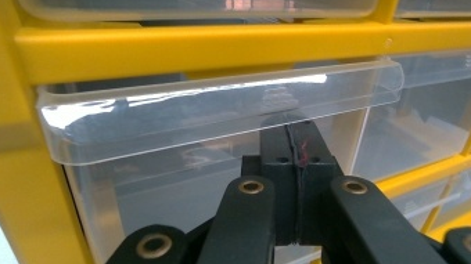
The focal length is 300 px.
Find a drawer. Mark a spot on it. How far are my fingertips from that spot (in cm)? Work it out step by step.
Where the fingertips would meet: pixel (282, 143), depth ~ 11.2 cm
Drawer: pixel (225, 109), depth ~ 7.6 cm
Forward = object depth - fingertip depth = 7.6 - 11.2 = -3.6 cm
Right of the fingertips ~ -1.8 cm
Down from the fingertips ~ -1.1 cm
Total distance = sqrt(forward**2 + right**2 + down**2) = sqrt((-3.6)**2 + (-1.8)**2 + (-1.1)**2) = 4.2 cm
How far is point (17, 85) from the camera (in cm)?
6.6
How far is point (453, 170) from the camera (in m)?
0.210
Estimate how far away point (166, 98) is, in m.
0.068
